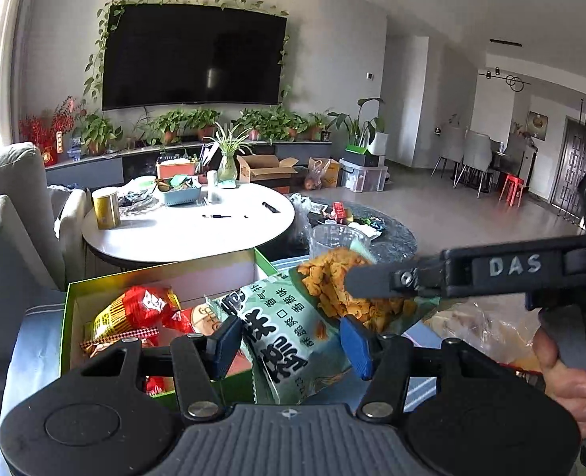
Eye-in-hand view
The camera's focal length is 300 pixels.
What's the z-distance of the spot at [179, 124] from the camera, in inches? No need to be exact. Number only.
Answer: 82
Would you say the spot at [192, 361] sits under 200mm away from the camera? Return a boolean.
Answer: True
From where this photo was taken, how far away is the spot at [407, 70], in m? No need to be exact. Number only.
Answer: 3.70
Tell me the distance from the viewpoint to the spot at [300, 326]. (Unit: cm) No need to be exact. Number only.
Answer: 14
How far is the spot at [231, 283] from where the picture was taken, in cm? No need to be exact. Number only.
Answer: 43
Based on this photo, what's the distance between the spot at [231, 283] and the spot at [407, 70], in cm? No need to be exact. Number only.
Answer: 454
